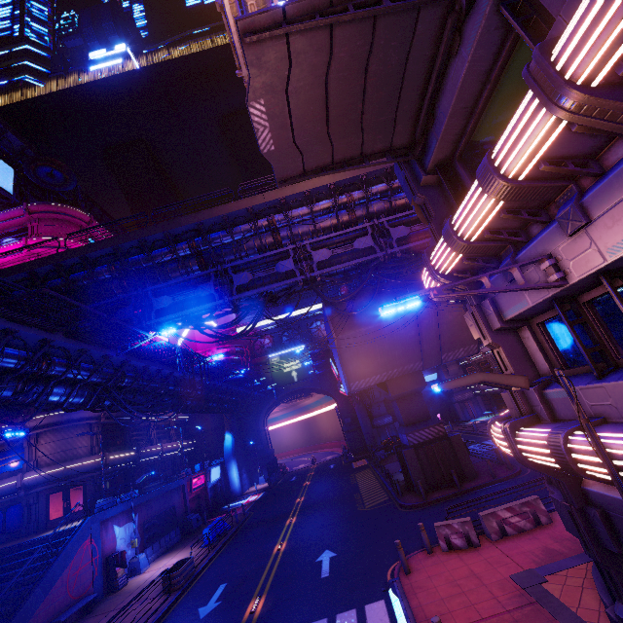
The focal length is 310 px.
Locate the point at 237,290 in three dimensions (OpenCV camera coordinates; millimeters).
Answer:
(-4557, -1281, 19062)

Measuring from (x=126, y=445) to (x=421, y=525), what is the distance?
109 ft

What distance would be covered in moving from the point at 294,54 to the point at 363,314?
1639 centimetres

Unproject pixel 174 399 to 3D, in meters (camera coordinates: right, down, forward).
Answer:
(-10.90, 7.02, 24.83)

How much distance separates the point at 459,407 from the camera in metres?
46.0

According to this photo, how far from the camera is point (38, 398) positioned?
13734 millimetres

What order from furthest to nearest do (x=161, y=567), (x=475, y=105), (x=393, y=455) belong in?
(x=393, y=455) → (x=161, y=567) → (x=475, y=105)

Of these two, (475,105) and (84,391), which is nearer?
(475,105)

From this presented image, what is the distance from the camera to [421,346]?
869 inches

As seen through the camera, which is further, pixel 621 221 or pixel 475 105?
pixel 475 105

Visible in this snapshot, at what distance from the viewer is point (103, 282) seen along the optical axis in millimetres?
19109

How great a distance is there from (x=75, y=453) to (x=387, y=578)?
29.2m

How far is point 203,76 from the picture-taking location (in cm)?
6000

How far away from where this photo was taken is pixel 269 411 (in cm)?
5297

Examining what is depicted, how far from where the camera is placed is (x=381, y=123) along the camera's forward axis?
26.3 feet

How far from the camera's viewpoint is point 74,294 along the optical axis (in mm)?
17906

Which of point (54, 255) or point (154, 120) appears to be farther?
point (154, 120)

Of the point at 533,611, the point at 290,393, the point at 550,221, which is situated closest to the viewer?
the point at 550,221

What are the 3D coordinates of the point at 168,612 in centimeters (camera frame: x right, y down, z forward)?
(-684, 1445, 1494)

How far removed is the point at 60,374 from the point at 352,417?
137 ft

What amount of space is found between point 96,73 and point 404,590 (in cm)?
9742

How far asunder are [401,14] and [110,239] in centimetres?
1811

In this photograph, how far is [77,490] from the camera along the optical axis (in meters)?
27.6
